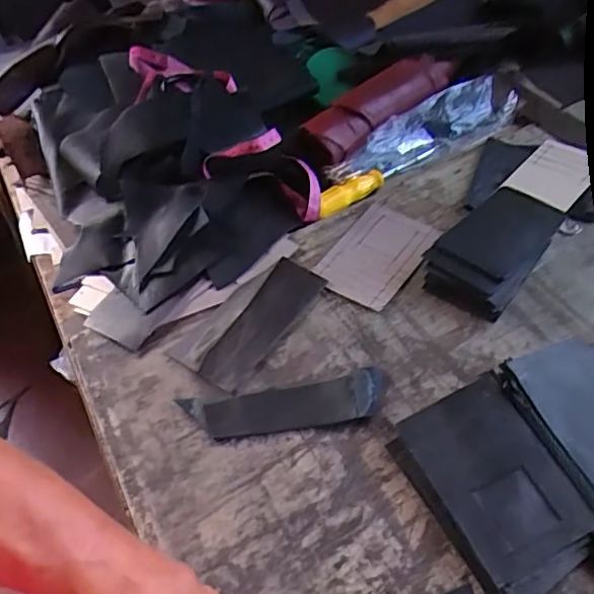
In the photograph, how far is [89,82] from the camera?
0.823 meters

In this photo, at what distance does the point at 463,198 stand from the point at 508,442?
313 millimetres

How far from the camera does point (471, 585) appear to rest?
0.412m

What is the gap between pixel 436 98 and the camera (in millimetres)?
774

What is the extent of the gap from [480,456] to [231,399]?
0.215 meters

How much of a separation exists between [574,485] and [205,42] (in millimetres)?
824

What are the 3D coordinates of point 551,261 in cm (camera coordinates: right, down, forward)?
(26.2, -3.7, 60.1)

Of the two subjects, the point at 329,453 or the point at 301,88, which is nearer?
the point at 329,453

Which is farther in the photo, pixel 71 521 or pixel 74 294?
pixel 74 294

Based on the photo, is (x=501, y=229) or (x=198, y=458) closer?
(x=198, y=458)

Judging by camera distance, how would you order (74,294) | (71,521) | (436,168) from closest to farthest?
(71,521) < (74,294) < (436,168)

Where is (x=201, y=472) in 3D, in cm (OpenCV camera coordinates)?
(-8.0, 14.6, 48.7)

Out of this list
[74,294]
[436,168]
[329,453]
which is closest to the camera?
[329,453]

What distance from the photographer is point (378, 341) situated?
1.819 ft

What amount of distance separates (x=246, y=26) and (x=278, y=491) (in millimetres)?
759

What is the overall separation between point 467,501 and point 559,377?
0.138 m

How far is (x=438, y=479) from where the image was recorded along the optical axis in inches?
17.68

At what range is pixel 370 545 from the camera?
0.436 metres

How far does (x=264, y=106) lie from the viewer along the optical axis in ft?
2.528

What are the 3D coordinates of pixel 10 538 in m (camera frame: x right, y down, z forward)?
(-0.151, 0.128, 0.309)

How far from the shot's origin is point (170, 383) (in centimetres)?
54.6

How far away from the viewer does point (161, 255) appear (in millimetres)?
636

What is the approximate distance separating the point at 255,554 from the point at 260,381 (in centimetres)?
15.2
